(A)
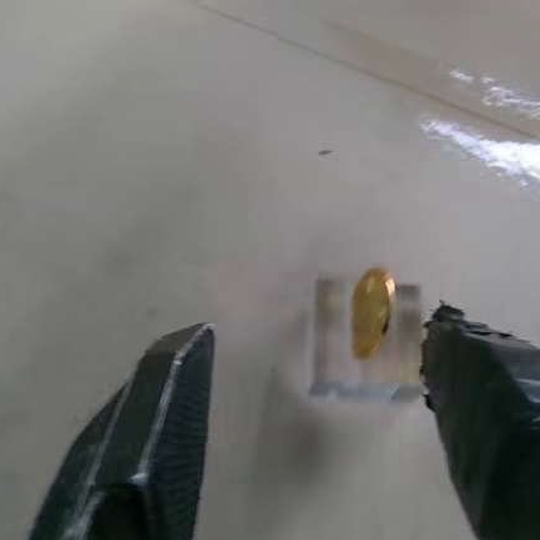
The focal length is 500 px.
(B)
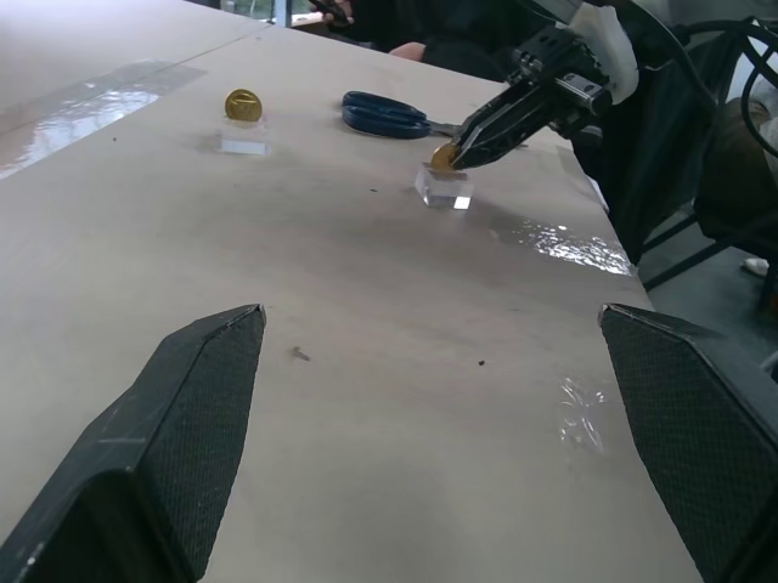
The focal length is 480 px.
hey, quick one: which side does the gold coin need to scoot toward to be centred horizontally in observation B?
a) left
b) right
b)
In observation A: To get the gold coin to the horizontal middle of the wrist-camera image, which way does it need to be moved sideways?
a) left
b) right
a)
